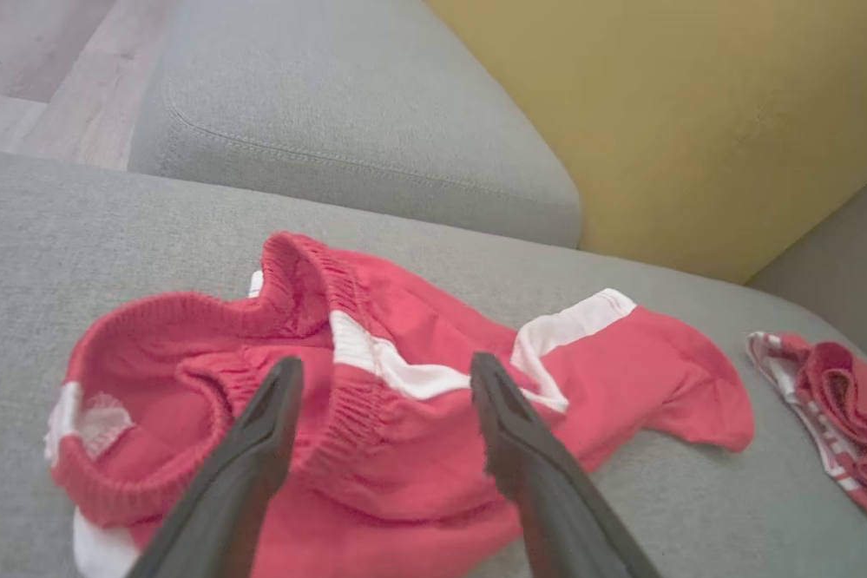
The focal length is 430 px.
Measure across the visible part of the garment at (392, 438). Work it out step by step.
True size ≈ 13.5 cm
Endpoints: (296, 233), (458, 577)
Size in pixels = √((458 − 296)² + (577 − 233)²) = 380 px
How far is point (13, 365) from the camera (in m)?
0.158
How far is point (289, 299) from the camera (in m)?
0.168
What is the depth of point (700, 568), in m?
0.191
